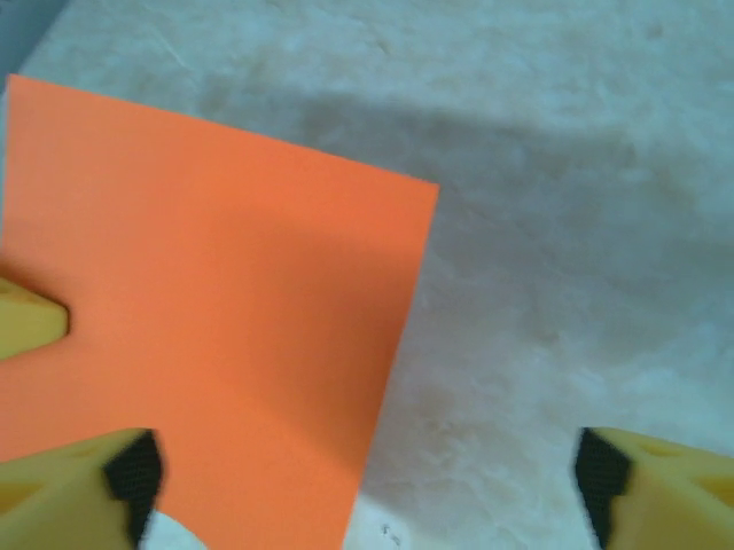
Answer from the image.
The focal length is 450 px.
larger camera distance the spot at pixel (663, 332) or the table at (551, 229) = The table at (551, 229)
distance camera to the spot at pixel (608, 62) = 345 mm
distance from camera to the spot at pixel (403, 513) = 269 mm
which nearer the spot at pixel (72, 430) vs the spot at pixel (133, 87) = The spot at pixel (72, 430)
